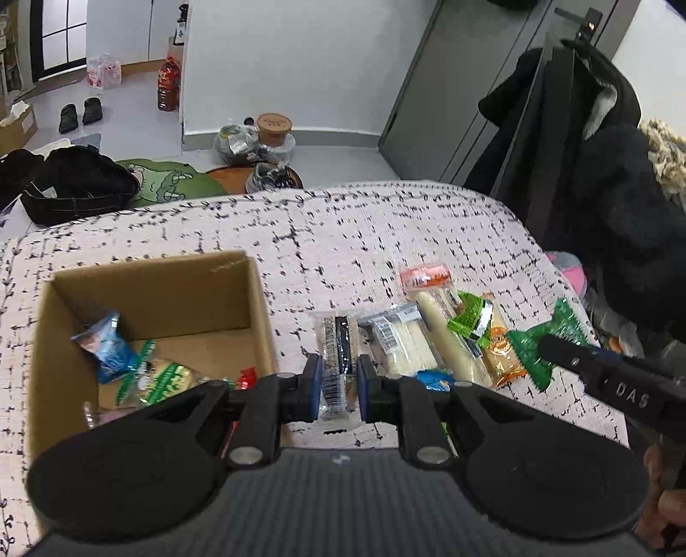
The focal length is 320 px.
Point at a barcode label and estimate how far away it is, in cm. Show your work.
Position in the image: (389, 343)
Edge pixels: (377, 318), (393, 352)
Size in pixels = √((393 - 377)² + (352 - 318)²) = 38 px
Real size ≈ 3.3 cm
Depth = focal length · real size / size in pixels = 320 · 3.3 / 38 = 27.8 cm
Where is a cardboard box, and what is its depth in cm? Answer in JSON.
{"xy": [203, 306], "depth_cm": 21.9}
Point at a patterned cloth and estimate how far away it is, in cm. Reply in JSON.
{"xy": [334, 248], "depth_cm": 33.8}
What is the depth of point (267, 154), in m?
1.116
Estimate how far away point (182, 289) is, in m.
0.199
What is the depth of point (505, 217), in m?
0.439
